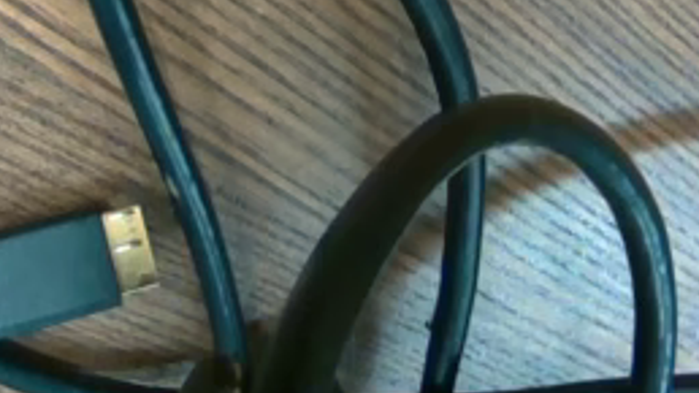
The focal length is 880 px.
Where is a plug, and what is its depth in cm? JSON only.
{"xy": [47, 272], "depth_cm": 12.3}
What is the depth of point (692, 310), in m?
0.175
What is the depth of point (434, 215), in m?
0.150
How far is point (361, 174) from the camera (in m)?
0.143
